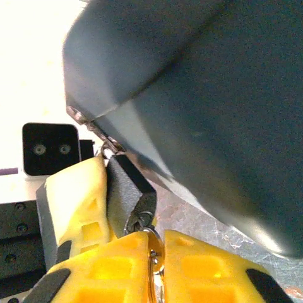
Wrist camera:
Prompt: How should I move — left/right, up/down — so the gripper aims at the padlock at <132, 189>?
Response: Left 0.010 meters; up 0.015 meters

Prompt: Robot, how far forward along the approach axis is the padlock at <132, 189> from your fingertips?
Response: 0.013 meters

